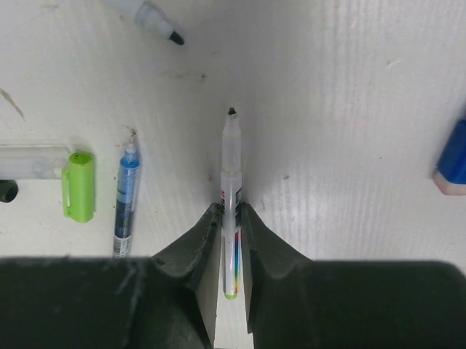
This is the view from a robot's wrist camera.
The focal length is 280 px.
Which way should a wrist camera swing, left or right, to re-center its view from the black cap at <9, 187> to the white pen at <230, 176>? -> Right.
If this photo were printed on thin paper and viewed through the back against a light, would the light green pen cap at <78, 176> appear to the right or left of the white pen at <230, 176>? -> Right.
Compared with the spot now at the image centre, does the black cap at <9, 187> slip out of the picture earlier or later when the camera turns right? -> Earlier.
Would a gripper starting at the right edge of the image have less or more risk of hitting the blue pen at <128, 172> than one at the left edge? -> Less.
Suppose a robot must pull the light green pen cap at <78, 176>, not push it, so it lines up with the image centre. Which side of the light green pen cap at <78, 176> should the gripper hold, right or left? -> Right.
